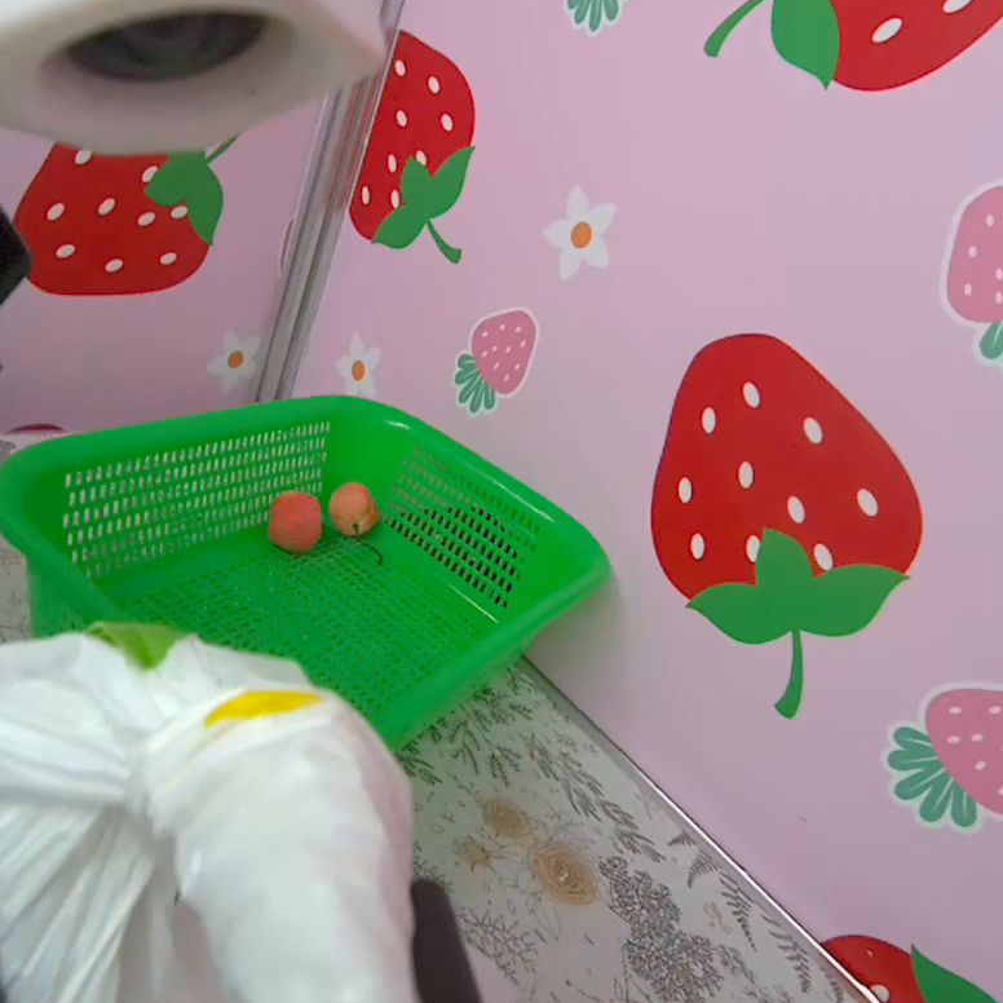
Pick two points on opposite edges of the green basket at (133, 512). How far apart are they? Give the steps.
Actual size ≈ 32.3 cm
Edges: (11, 457), (545, 625)
Size in pixels = √((545 - 11)² + (625 - 457)²) = 560 px
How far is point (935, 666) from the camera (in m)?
0.488
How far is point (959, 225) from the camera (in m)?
0.480
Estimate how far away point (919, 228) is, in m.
0.494
